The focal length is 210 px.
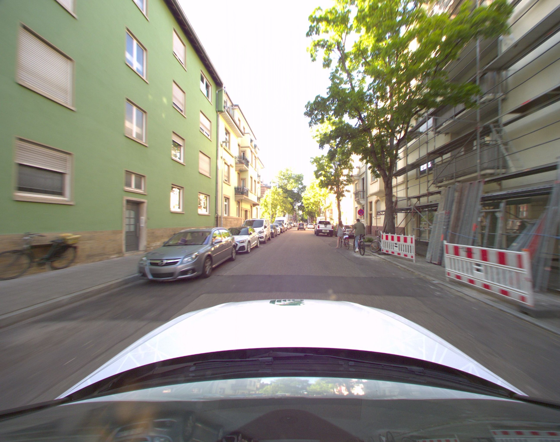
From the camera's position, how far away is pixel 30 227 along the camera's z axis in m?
5.64

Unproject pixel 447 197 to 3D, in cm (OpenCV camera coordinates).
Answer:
(640, -87, 819)

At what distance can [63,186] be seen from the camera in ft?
21.6

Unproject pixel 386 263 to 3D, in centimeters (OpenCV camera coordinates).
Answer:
(407, 171, 834)

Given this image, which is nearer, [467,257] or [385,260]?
[467,257]

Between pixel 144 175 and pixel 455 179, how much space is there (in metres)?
14.2

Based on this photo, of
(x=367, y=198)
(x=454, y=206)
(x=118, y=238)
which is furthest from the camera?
(x=367, y=198)

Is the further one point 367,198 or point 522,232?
point 367,198

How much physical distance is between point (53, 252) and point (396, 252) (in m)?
12.3

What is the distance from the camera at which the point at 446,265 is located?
19.1 feet

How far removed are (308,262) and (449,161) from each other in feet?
26.0

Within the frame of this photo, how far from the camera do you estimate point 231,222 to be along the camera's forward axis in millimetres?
21577

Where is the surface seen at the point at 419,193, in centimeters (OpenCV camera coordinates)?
(758, -142, 1167)

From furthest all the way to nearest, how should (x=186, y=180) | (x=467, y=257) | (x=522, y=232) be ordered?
(x=186, y=180)
(x=522, y=232)
(x=467, y=257)

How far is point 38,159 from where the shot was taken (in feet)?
19.4

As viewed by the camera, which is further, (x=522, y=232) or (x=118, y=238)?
(x=118, y=238)

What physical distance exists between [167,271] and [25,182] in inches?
187

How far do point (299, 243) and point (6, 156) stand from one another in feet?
44.3

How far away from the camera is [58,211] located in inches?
249

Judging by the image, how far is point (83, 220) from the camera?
705 centimetres

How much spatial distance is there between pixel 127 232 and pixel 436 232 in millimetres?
12813

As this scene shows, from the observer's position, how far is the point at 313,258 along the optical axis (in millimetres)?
9101

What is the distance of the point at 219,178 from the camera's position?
18563 mm
